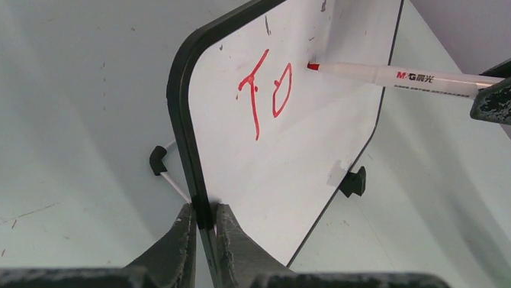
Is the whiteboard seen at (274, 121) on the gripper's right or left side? I'd say right.
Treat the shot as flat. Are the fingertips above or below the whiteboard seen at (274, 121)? The fingertips appear below the whiteboard seen at (274, 121) in the shot.
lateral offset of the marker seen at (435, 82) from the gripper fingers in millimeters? It's 105 millimeters right.
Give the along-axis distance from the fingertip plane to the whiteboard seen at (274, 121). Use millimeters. Close to 47 millimeters.
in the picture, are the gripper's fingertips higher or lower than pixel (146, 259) The gripper's fingertips are higher in the picture.
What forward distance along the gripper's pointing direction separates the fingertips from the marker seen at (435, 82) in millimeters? 47 millimeters ahead.
